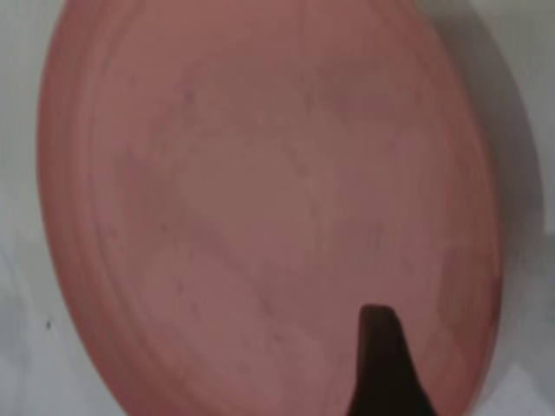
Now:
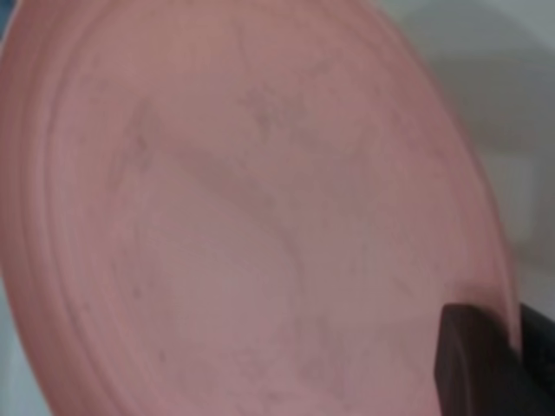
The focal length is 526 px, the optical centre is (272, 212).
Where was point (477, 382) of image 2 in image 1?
on the gripper
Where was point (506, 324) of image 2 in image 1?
on the gripper
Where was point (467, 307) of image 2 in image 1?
on the gripper
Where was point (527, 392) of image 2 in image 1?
on the gripper
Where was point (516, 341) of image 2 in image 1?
on the gripper
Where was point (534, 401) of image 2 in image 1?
on the gripper
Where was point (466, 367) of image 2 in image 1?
on the gripper
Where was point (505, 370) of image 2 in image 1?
on the gripper
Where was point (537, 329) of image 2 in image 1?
on the gripper
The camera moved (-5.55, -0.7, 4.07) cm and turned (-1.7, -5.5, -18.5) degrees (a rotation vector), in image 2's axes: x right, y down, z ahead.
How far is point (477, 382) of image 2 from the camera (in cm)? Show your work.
Match in image 1: it moves with the camera, so can't triangulate
Depth ≈ 9.1 cm
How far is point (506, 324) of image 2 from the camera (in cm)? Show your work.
Match in image 1: it moves with the camera, so can't triangulate
Depth ≈ 12.1 cm
